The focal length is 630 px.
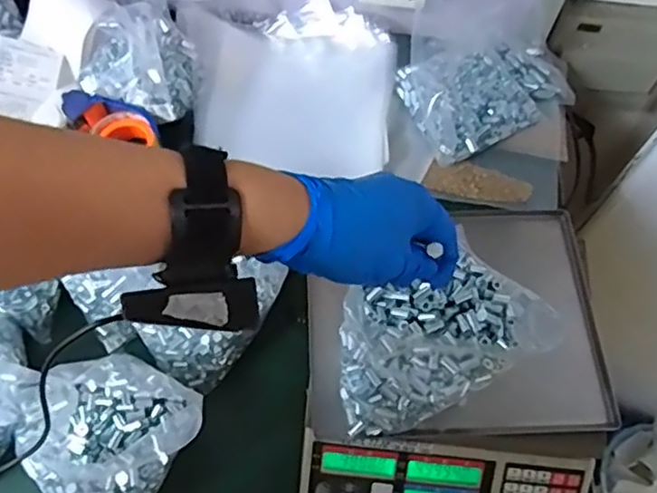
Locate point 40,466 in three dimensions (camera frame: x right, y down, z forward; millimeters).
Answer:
(-260, 198, 572)

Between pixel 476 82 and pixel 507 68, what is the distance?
0.251ft

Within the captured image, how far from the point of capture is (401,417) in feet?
1.783

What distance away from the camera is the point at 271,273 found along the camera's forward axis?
0.651 meters

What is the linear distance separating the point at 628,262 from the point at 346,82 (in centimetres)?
57.5

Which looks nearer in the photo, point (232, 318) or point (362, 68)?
point (232, 318)

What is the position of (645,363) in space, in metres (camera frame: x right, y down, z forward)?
(0.515, 0.190, 1.027)

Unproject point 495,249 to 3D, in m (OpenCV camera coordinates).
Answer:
(0.183, 0.003, 0.693)

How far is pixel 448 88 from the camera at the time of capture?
0.823m

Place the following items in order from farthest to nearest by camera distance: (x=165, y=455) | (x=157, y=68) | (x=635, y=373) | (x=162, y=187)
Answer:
(x=635, y=373) > (x=157, y=68) > (x=165, y=455) > (x=162, y=187)

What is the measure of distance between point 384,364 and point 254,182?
9.78 inches

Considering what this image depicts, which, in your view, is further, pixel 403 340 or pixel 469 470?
pixel 469 470

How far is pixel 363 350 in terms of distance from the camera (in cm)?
53.5

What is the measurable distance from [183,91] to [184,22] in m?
0.121

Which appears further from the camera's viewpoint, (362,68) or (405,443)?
(362,68)

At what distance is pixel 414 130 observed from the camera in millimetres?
836

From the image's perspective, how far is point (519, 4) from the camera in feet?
2.719

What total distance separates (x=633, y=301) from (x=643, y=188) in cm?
18.7

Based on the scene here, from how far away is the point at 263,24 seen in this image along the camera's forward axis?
35.23 inches

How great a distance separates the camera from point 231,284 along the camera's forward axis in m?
0.338

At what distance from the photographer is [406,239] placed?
1.274 ft

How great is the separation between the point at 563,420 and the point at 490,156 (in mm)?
369

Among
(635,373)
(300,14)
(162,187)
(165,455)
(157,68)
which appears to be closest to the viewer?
(162,187)
